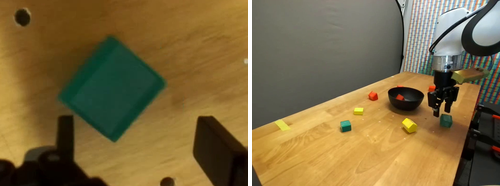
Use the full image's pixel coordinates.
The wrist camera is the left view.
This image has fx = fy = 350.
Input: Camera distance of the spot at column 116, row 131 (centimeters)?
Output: I'd say 18.5 cm.
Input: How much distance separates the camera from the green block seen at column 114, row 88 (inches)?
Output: Around 7.1 in.
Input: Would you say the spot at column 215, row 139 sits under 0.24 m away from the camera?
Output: Yep.
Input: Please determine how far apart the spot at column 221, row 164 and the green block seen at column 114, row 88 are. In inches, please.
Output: Somewhere around 2.5 in.
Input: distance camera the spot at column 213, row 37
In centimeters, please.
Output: 20.5 cm, roughly.
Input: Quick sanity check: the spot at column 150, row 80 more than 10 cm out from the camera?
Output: Yep.
